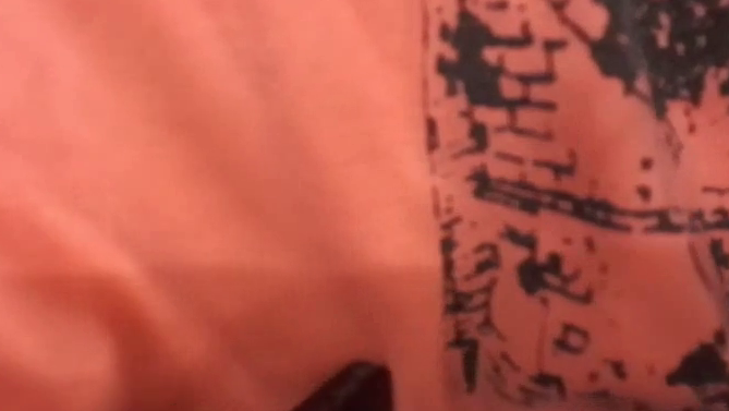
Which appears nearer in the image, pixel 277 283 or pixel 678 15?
pixel 678 15

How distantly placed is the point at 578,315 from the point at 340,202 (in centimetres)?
4.5

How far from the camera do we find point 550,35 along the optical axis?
12.3 centimetres

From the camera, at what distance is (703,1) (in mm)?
123

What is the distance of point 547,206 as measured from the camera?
0.13 meters

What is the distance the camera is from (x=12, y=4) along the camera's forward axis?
0.441 feet

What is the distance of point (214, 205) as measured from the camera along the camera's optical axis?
14.2 centimetres

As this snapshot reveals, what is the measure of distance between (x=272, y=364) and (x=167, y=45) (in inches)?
2.34

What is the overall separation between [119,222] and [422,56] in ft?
0.20

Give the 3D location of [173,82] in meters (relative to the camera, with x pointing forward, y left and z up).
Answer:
(0.136, 0.032, 0.020)

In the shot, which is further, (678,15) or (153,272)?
(153,272)

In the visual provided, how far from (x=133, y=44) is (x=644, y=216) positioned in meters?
0.09

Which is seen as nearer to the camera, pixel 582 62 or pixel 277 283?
pixel 582 62

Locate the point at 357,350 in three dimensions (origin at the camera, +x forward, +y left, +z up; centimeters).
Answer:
(14.5, 0.1, -2.7)

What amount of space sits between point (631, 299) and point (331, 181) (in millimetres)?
55

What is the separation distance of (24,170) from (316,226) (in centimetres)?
5.2

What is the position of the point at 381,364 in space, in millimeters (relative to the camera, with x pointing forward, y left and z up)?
(136, -3, -27)

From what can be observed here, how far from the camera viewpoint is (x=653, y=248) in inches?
5.08

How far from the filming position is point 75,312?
14.8 cm

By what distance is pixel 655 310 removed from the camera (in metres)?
0.13

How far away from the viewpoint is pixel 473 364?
0.468 feet
